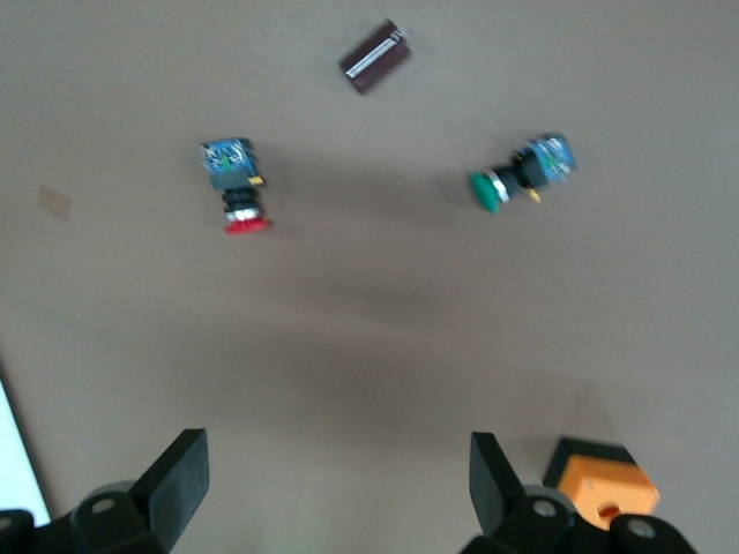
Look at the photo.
(1) Let me know the depth of point [430, 486]. Roughly is fine.
Solution: About 20 inches
(2) Find the distance between point [616, 419] and the camera. Roughly is fine.
Solution: About 19 inches
(3) What's the camera's distance to point [255, 201]? Roughly is fine.
Solution: About 15 inches
(4) Say whether point [521, 391] is located less than 28 inches from the camera that shot this. (Y/N)
Solution: Y
